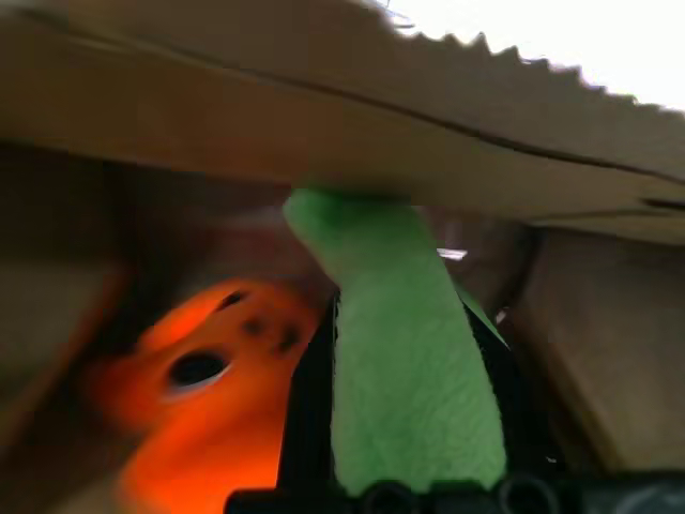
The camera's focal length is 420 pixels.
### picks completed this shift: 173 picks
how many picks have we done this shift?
We've done 173 picks this shift.

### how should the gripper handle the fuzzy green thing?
Hold it with a light but steady grip, and keep it clear of the cardboard edge when lifting.

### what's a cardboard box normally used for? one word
Storage

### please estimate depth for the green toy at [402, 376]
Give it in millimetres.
roughly 61 millimeters

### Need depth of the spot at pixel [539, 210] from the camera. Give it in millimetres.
roughly 90 millimeters

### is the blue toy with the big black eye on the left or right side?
Left, but it's orange, not blue.

